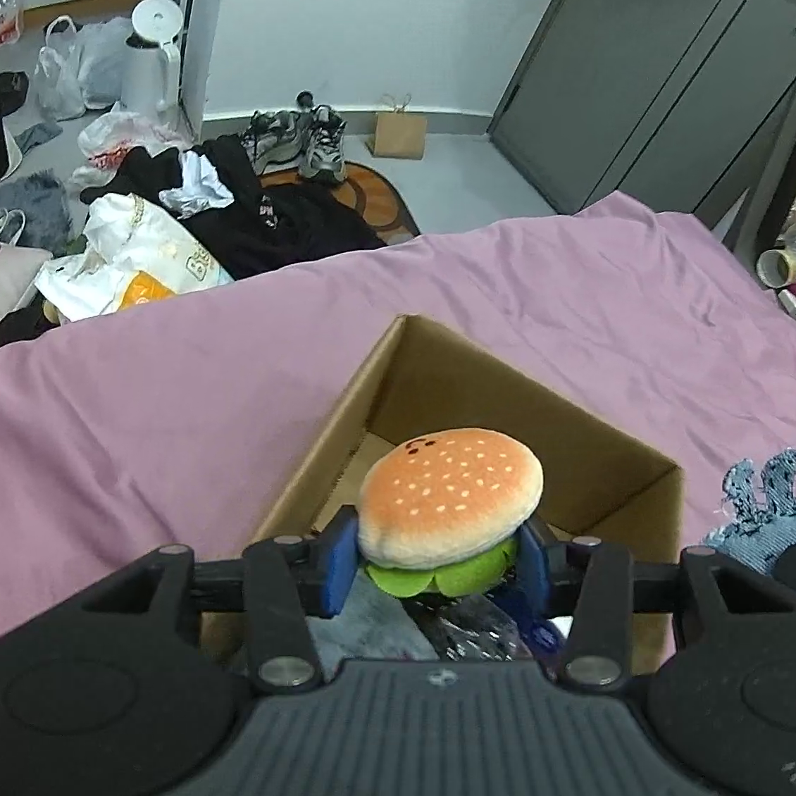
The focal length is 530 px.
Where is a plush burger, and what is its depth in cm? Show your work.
Pixel: (449, 511)
Edge pixels: (358, 520), (536, 508)
Size in the image = √((536 - 358)² + (520 - 508)²) = 178 px
Actual size ≈ 4.5 cm
Depth = focal length × actual size / size in the image = 530 × 4.5 / 178 = 13.4 cm
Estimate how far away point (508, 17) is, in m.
1.113
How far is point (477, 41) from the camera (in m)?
1.149
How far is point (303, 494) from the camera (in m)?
0.179
